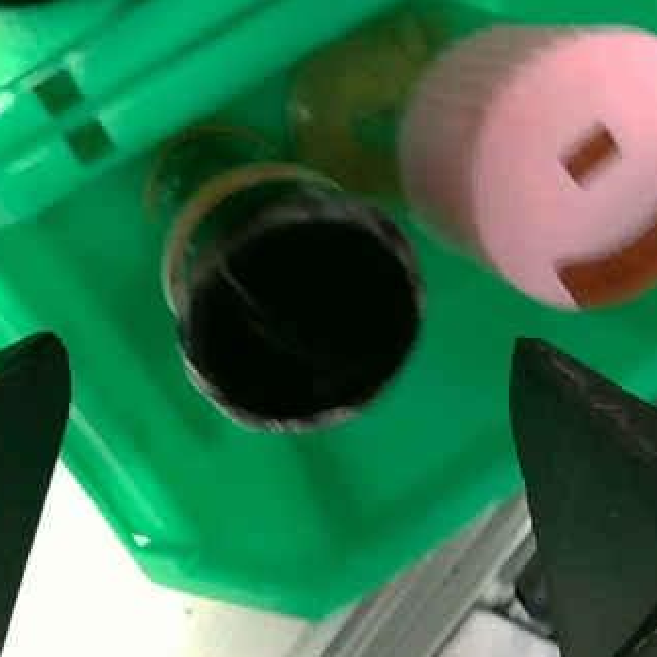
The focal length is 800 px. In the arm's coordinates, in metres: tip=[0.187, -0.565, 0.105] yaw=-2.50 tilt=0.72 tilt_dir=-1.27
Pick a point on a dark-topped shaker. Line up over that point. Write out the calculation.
Dark-topped shaker: pixel (300, 302)
Where the gripper would land: (285, 353)
Offset right in the picture: about -0.002 m
Offset up in the picture: about 0.015 m
Picture right, in the arm's axes = (cos(yaw), sin(yaw)) = (cos(-2.50), sin(-2.50)) = (-0.801, -0.598)
Picture up, in the arm's axes = (-sin(yaw), cos(yaw)) = (0.598, -0.801)
Move = offset right * picture right + offset up * picture up = -0.002 * (-0.801, -0.598) + 0.015 * (0.598, -0.801) = (0.011, -0.011) m
Target = tip + move = (0.187, -0.565) + (0.011, -0.011) = (0.198, -0.576) m
Length of the move = sqrt(0.011^2 + (-0.011)^2) = 0.016 m
Already lined up (within 0.02 m)? 0.016 < 0.02, so yes
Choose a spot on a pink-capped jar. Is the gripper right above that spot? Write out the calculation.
Pink-capped jar: pixel (564, 165)
Where the gripper would land: (285, 353)
Offset right in the picture: about 0.041 m
Offset up in the picture: about 0.036 m
Picture right, in the arm's axes = (cos(yaw), sin(yaw)) = (cos(-2.50), sin(-2.50)) = (-0.801, -0.598)
Picture up, in the arm's axes = (-sin(yaw), cos(yaw)) = (0.598, -0.801)
Move = offset right * picture right + offset up * picture up = 0.041 * (-0.801, -0.598) + 0.036 * (0.598, -0.801) = (-0.011, -0.053) m
Target = tip + move = (0.187, -0.565) + (-0.011, -0.053) = (0.176, -0.618) m
Length of the move = sqrt((-0.011)^2 + (-0.053)^2) = 0.054 m
Lined up (within 0.02 m)? 0.054 >= 0.02, so no
